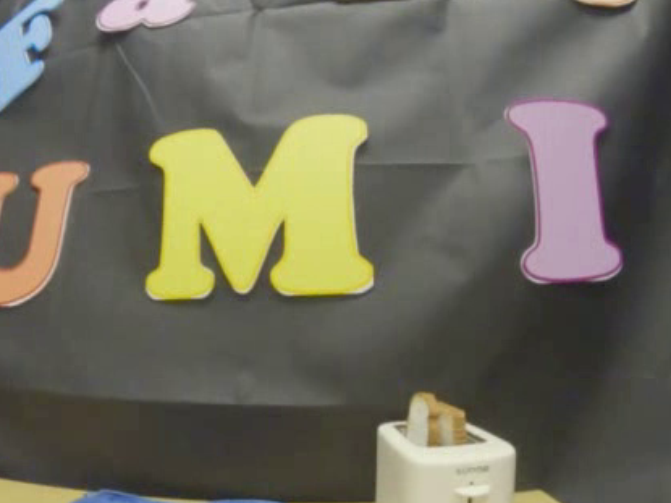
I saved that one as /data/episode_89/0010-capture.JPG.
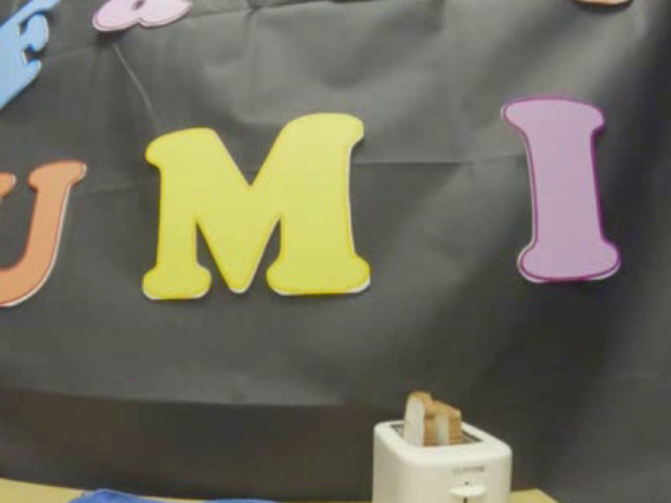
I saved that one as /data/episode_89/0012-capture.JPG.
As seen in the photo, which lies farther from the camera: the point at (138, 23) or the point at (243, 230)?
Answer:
The point at (138, 23).
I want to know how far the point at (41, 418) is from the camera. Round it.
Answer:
Around 72 cm.
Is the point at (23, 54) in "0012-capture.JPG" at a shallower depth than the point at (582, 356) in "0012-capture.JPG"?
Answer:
No.
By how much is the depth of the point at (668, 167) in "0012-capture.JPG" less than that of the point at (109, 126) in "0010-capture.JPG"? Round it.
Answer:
25 cm.
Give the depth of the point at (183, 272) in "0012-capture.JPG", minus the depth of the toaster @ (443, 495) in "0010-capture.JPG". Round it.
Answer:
33 cm.
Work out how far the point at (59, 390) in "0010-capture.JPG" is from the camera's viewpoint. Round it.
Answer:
Around 73 cm.
